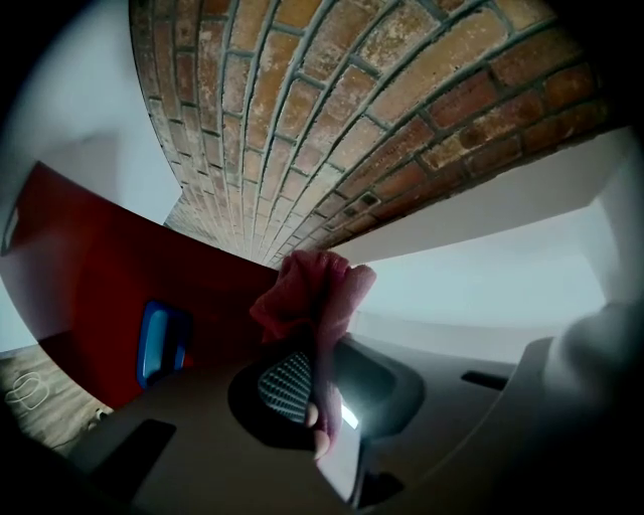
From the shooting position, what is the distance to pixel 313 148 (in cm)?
25.6

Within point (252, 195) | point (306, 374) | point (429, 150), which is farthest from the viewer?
point (252, 195)

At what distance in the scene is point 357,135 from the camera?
0.210 m

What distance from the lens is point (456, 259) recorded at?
210mm

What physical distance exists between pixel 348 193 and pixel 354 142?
134 millimetres

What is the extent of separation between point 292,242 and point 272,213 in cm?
24.2

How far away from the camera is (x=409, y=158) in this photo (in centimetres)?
21.8

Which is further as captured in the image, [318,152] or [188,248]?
[318,152]

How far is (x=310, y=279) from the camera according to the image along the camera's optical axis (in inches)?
3.99

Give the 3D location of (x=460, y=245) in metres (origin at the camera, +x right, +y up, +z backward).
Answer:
(0.206, 0.020, -0.179)

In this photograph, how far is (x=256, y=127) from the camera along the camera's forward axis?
0.224 m

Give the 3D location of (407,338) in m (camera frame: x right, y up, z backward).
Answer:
(1.053, -0.981, -1.607)

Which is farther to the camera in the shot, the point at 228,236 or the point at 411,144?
the point at 228,236

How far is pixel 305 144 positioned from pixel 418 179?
230 millimetres

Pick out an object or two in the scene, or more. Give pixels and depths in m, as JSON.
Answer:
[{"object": "cloth", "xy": [310, 293], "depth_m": 0.101}]

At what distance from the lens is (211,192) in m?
0.475

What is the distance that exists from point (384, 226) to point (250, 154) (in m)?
0.364

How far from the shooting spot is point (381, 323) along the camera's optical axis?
2020mm
